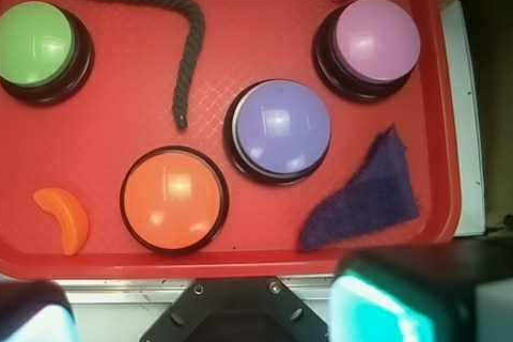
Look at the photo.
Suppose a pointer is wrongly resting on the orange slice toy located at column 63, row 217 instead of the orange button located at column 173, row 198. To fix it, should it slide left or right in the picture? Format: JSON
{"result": "right"}
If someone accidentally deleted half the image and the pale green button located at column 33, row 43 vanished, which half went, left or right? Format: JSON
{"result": "left"}
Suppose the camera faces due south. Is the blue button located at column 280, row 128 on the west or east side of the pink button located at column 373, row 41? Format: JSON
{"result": "east"}
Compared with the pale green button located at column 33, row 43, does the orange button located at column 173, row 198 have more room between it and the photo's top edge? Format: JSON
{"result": "yes"}
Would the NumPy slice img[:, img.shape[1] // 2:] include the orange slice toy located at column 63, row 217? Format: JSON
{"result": "no"}
